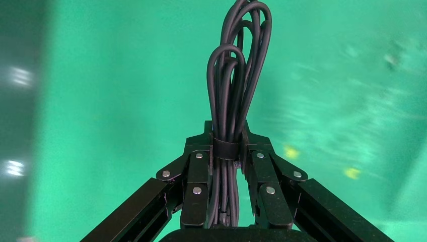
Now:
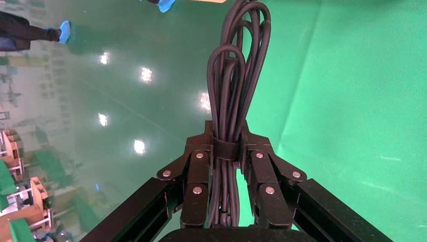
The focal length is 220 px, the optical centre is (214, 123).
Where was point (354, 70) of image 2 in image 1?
[200, 44]
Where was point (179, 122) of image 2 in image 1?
[17, 118]
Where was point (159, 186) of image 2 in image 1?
on the gripper
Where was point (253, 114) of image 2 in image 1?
[105, 100]
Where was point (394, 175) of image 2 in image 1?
hidden
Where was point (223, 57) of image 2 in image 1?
moved
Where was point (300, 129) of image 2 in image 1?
[156, 114]
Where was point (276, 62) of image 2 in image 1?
[125, 36]
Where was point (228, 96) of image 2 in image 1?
moved
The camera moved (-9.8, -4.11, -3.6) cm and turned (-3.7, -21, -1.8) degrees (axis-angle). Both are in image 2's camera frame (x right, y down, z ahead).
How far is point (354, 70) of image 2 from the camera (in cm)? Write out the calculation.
Match in image 1: (200, 44)
Lens distortion: small
With the camera's turn undone = (200, 44) rotated by (3.7, 21, 1.8) degrees = (287, 24)
Disparity in x = 287 - 354 = -67 px
Pixels from centre = 287 - 214 = 73 px
Depth = (focal length × move right - pixels from centre × move ahead) / disparity = (220 × (-9.8) - 73 × (-3.6)) / (-67) = (-2156 - (-262.8)) / (-67) = -1893.2 / (-67) = 28.3 cm
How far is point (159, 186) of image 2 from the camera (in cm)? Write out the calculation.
Match in image 1: it moves with the camera, so can't triangulate
Estimated depth ≈ 9.9 cm
